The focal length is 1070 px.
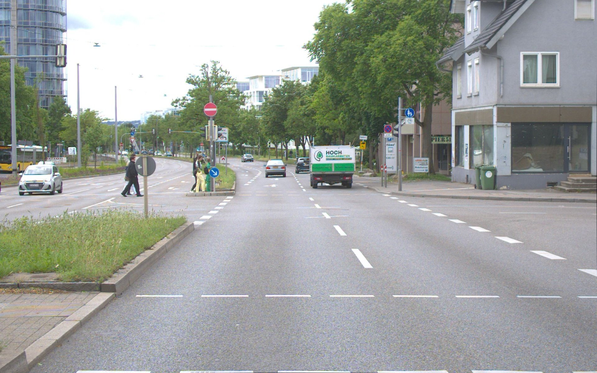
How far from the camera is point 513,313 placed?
10.7 m

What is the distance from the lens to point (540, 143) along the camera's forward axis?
185 ft

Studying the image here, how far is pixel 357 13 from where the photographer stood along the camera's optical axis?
63.9 metres

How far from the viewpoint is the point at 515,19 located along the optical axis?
45.2m

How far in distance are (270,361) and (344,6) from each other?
5602cm

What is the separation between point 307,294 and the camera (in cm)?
1199

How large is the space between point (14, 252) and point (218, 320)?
4616 millimetres

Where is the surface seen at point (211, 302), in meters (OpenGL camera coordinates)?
(-0.91, -1.26, -11.35)

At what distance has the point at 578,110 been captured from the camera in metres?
45.3

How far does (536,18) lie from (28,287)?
37.0 meters

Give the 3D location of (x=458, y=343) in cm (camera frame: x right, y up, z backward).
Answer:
(136, -134, -892)

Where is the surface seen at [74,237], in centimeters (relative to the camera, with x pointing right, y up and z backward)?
(-317, -77, -1519)

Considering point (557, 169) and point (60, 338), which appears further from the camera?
point (557, 169)

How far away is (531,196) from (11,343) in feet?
107

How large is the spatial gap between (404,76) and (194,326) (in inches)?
2026

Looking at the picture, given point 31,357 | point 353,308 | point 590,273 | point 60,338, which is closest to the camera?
point 31,357

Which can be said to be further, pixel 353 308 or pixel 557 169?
pixel 557 169

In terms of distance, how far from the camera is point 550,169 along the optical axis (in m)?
45.6

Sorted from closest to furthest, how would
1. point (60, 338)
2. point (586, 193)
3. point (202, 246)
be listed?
point (60, 338), point (202, 246), point (586, 193)

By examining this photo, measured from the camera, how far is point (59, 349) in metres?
8.27

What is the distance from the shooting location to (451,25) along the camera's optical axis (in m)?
60.8

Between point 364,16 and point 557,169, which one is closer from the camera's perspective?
point 557,169

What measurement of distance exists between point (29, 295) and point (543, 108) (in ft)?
120
